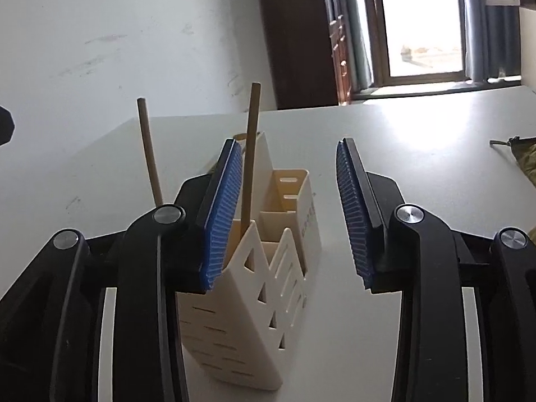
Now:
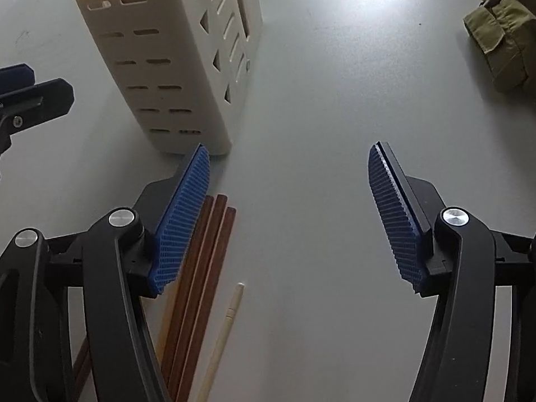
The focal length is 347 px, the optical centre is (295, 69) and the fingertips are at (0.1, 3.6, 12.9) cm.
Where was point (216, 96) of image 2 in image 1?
[270, 350]
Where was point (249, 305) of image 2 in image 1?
out of view
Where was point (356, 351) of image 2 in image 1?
out of view
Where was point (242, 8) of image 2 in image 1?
[300, 252]
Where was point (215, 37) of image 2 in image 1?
[272, 301]
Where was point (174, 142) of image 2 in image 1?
[226, 375]
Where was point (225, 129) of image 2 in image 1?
[276, 372]
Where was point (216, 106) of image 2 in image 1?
[269, 358]
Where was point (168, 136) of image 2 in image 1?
[220, 371]
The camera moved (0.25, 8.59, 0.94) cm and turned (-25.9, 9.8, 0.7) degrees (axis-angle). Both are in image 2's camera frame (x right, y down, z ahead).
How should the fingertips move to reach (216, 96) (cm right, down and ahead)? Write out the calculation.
Same point in image 1: (270, 350)
Lens distortion: too large to triangulate
Depth ≈ 24.6 cm
Right of the camera = (x − centre x) × depth / focal length = (216 − 295) × 24.6 / 347 = -5.6 cm
Down from the camera = (y − centre y) × depth / focal length = (96 − 69) × 24.6 / 347 = 1.9 cm
From the fingertips = (right, down, depth) − fingertips = (-5.6, 1.9, 24.6) − (0.1, 3.6, 12.9) = (-5.7, -1.7, 11.7) cm
Would the fingertips close on that exact spot? no
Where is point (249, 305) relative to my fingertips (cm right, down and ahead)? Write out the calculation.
Same point in image 1: out of view, so can't triangulate
Depth ≈ 18.0 cm
Right of the camera ≈ -2.9 cm
Down from the camera ≈ 14.9 cm
From the fingertips = (right, down, depth) − fingertips = (-2.9, 14.9, 18.0) − (0.1, 3.6, 12.9) = (-3.0, 11.3, 5.1) cm
Would the fingertips close on that exact spot? no
